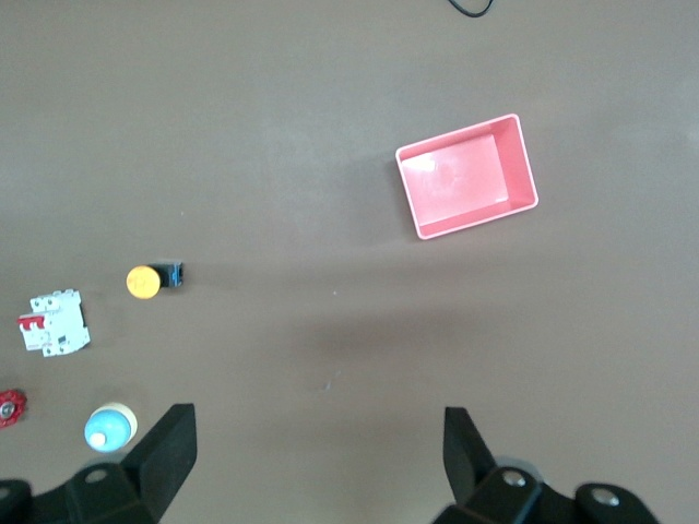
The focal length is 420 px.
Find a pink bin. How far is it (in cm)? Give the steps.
Position in the image: (466, 177)
Opposite edges: (408, 194), (527, 159)
Size in pixels = sqrt((527 - 408)**2 + (194 - 159)**2) = 124 px
Physical size ~ 14.9 cm
Depth = focal length * physical size / size in pixels = 420 * 14.9 / 124 = 50.5 cm
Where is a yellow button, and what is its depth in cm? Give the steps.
Position in the image: (142, 278)
Opposite edges: (131, 270), (155, 294)
Size in pixels = sqrt((155 - 131)**2 + (294 - 270)**2) = 34 px
Physical size ~ 4.0 cm
Depth = focal length * physical size / size in pixels = 420 * 4.0 / 34 = 49.4 cm
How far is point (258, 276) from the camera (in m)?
0.574
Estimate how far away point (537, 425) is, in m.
0.599
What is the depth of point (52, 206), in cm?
56.3
